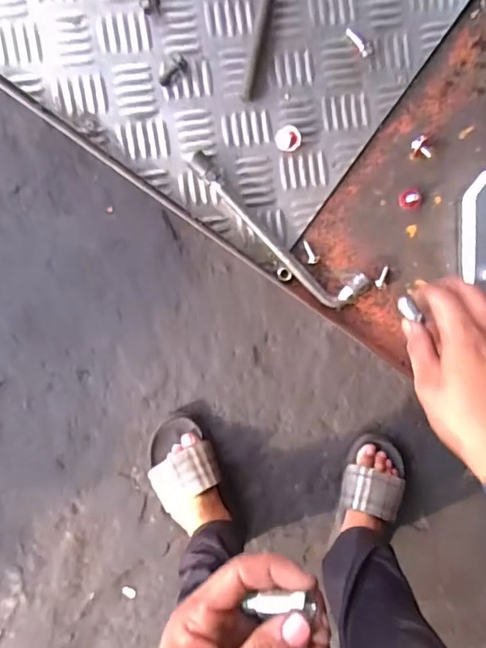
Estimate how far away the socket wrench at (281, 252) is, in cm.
42.2
